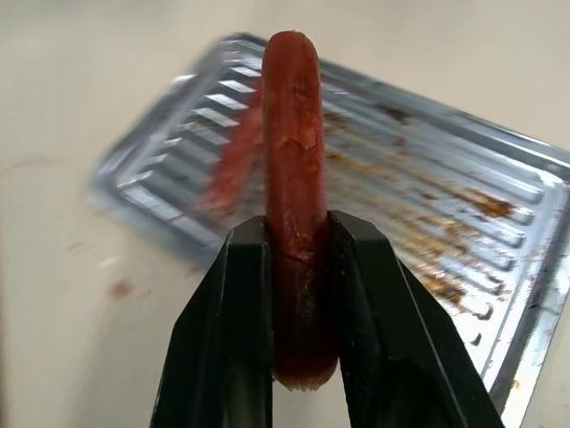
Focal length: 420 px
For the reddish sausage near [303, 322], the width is 13 mm.
